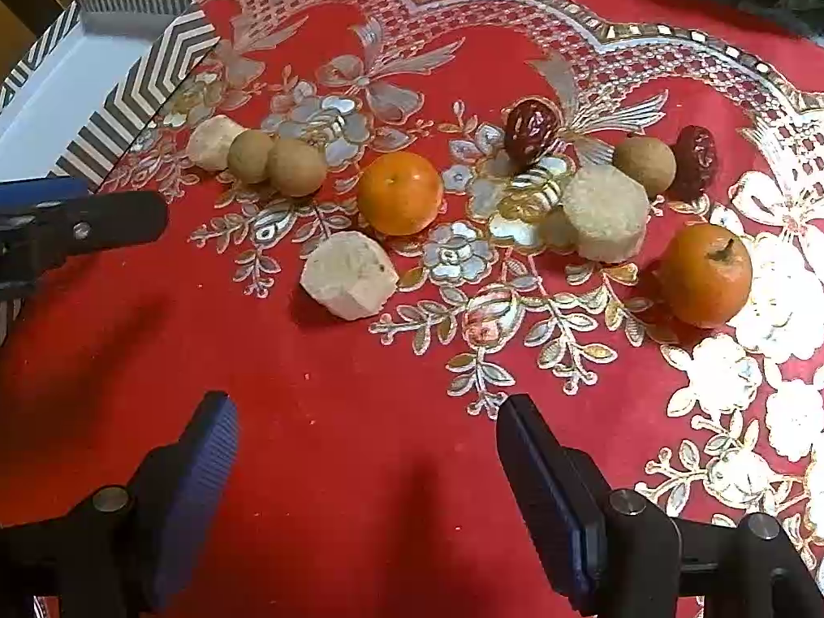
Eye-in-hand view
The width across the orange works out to 33 millimetres.
